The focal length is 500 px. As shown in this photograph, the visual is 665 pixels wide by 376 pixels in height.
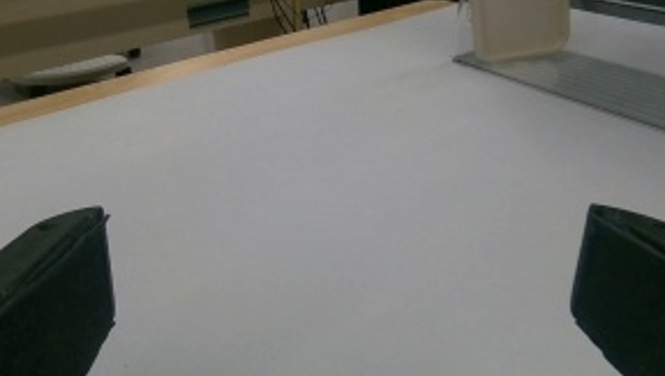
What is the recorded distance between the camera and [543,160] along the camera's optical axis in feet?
1.017

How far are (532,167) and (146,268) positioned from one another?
22.2 cm

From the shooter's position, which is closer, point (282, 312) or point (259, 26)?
point (282, 312)

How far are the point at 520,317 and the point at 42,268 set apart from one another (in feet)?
0.608

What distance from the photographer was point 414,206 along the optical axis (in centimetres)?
26.9

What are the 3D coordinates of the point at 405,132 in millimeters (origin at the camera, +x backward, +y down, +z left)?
(-340, -37, -47)

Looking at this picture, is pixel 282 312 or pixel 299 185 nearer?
pixel 282 312

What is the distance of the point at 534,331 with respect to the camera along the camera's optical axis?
0.200 metres

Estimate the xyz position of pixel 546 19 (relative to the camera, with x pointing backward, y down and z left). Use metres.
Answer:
(-0.426, -0.137, -0.173)

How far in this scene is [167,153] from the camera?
314mm

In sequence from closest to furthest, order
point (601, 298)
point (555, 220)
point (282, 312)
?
point (601, 298), point (282, 312), point (555, 220)

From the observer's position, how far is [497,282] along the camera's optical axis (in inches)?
8.77

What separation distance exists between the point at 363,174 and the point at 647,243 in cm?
21.3

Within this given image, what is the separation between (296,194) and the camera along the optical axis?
276 mm

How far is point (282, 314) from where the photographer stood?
20.3 cm

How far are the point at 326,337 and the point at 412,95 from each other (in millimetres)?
244

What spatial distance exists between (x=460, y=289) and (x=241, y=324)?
94 mm

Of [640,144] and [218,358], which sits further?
[640,144]

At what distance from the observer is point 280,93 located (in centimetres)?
39.4

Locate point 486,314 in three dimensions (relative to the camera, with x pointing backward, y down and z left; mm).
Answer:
(-207, 51, -61)

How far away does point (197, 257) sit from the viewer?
9.11 inches

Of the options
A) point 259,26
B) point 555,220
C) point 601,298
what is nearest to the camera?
point 601,298

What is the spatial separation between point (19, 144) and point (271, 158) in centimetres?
17.5
